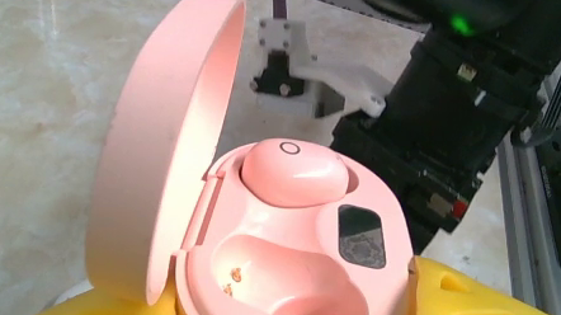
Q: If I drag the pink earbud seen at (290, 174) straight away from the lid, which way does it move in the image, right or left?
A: right
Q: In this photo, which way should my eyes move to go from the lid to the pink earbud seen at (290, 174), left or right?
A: right
